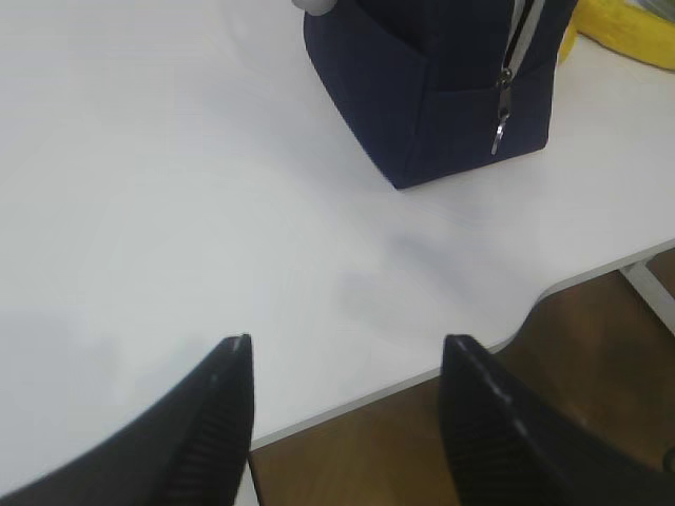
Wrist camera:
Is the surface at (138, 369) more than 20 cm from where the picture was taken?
yep
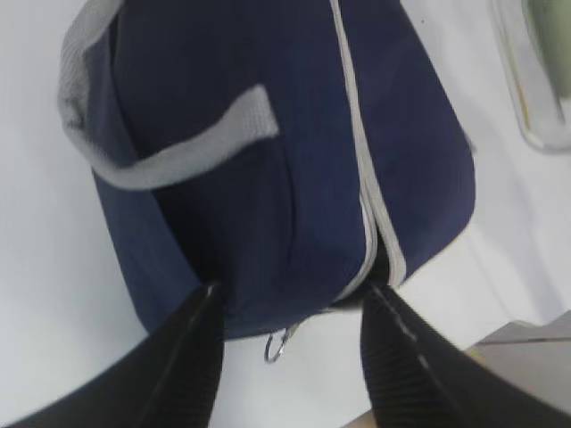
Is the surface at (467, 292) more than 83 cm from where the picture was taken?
nope
